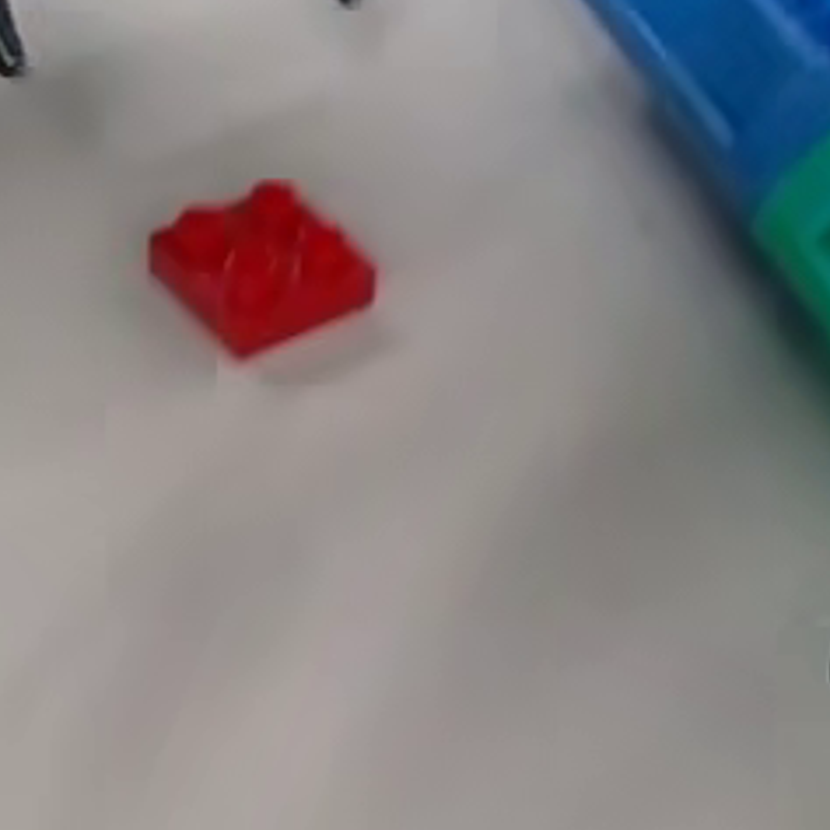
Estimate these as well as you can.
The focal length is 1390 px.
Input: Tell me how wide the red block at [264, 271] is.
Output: It's about 3.3 centimetres across.
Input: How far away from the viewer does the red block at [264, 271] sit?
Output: The red block at [264, 271] sits about 25.8 centimetres away.
